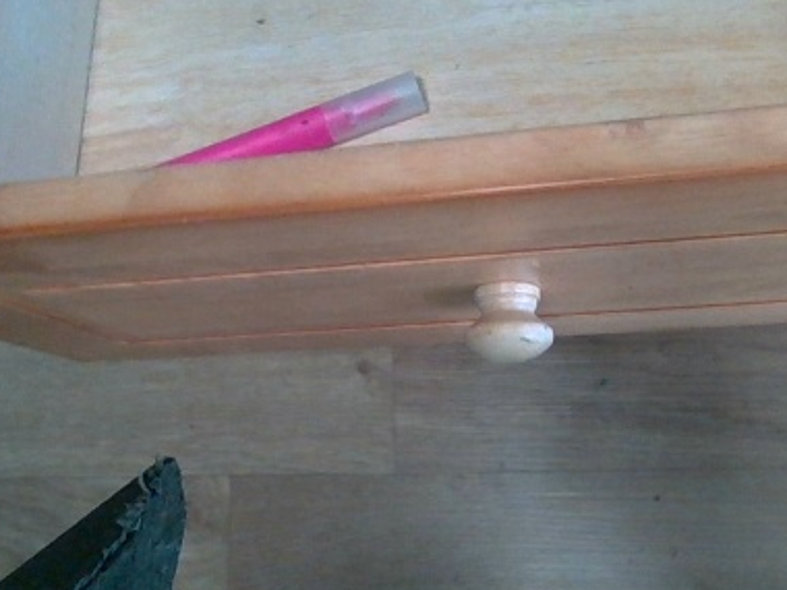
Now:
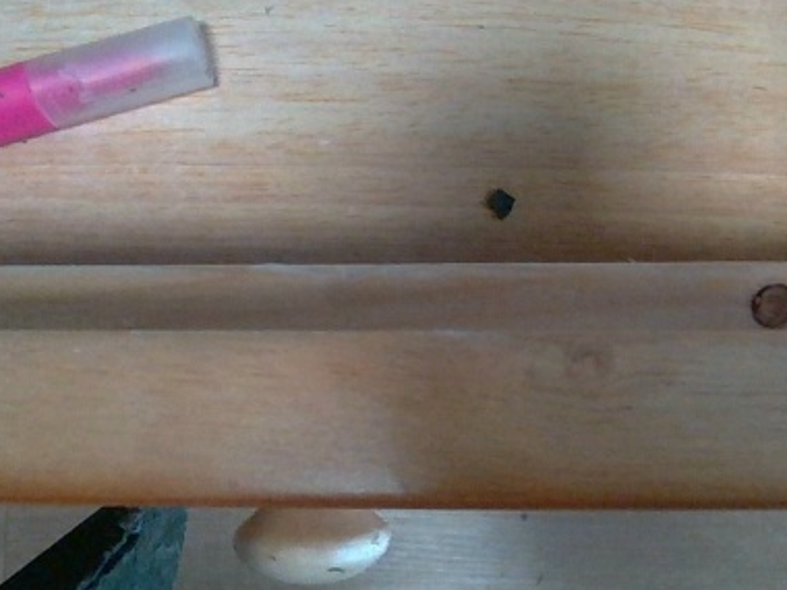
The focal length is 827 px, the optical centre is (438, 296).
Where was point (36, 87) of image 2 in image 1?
[327, 117]
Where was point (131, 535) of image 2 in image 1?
on the gripper
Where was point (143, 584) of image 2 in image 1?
on the gripper
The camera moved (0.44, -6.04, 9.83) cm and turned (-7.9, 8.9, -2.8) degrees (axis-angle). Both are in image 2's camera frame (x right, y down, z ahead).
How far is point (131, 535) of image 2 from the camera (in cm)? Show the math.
In image 1: it moves with the camera, so can't triangulate
Depth by eye ≈ 8.4 cm
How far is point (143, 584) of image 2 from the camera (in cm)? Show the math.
In image 1: it moves with the camera, so can't triangulate
Depth by eye ≈ 8.7 cm
